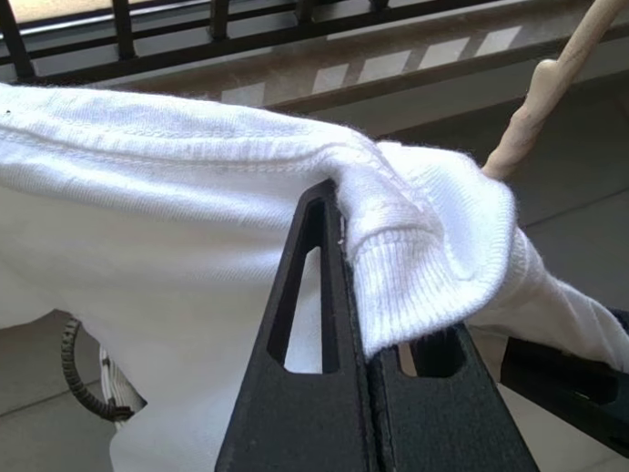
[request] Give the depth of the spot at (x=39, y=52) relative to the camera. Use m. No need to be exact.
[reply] 0.77 m
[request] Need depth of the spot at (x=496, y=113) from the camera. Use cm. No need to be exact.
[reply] 125 cm
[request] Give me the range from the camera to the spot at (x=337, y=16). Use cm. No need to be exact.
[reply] 90 cm
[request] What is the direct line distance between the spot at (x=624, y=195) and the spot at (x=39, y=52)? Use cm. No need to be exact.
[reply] 119 cm
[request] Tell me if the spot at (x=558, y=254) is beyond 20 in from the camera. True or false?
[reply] true
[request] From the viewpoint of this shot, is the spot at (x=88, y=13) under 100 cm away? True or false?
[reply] true
